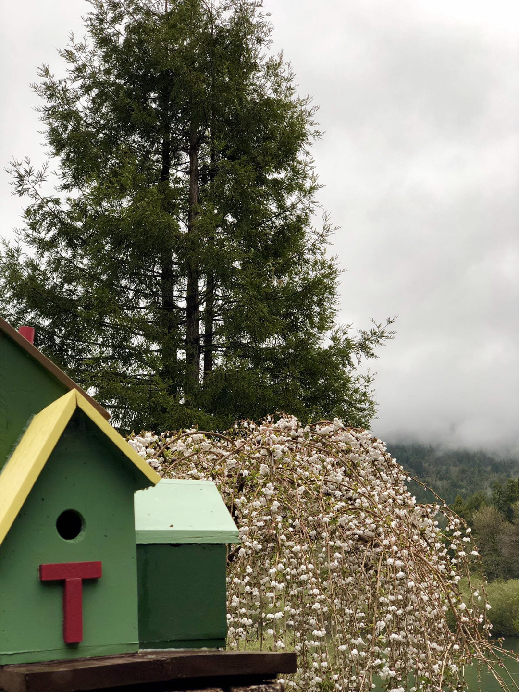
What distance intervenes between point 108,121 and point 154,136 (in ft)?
2.34

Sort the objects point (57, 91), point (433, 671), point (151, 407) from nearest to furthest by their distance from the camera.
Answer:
point (433, 671), point (151, 407), point (57, 91)

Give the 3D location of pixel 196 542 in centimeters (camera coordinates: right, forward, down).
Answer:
(-28, 280, 87)

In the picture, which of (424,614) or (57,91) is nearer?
(424,614)

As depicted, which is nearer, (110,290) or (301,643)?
(301,643)

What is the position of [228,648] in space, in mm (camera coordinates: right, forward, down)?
(-195, 4039, 1927)

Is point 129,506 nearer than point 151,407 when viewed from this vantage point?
Yes

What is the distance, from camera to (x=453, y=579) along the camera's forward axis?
466cm

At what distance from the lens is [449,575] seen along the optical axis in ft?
15.6

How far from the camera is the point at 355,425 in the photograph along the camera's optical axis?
338 inches

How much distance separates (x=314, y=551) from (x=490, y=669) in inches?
47.2

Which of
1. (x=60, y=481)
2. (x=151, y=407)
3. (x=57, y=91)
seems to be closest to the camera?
(x=60, y=481)

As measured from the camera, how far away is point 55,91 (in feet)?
30.8

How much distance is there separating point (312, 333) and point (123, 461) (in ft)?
21.4

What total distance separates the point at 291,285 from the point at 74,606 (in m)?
6.89

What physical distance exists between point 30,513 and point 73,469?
22 cm

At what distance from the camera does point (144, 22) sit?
9555 mm

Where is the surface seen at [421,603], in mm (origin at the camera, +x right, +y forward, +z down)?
(948, 3711, 1511)

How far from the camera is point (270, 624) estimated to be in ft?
12.5

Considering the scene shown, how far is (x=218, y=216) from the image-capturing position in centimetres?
819

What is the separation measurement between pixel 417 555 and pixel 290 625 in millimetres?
873

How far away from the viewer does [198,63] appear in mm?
9117

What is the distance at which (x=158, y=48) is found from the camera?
8930mm
